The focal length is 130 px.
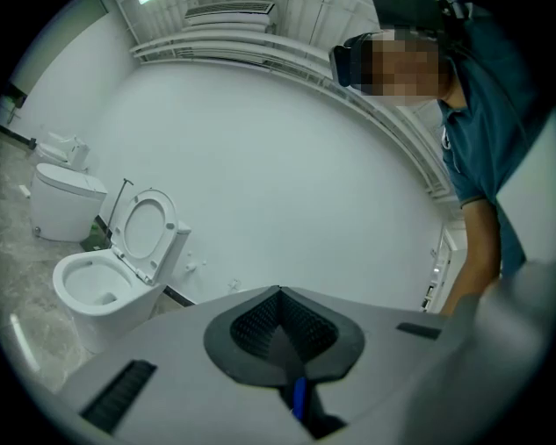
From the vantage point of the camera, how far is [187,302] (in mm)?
846

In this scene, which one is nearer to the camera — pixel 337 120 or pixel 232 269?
pixel 232 269

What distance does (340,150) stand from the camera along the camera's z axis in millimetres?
1099

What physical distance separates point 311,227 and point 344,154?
2.587 ft

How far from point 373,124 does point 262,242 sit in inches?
74.16

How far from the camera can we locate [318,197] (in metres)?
1.031

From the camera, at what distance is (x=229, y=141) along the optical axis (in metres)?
0.955

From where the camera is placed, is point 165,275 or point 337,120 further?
point 337,120

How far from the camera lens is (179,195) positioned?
888 millimetres

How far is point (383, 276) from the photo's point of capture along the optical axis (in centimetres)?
108.0

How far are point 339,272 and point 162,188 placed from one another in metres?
1.628

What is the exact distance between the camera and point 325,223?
1026 mm

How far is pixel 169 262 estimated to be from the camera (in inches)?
20.42

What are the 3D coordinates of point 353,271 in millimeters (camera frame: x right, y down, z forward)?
(661, 432, 1033)

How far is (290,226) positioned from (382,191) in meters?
1.056

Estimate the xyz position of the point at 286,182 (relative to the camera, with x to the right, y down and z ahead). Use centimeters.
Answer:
(6.8, -31.5, 100.2)

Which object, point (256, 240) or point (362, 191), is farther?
point (362, 191)
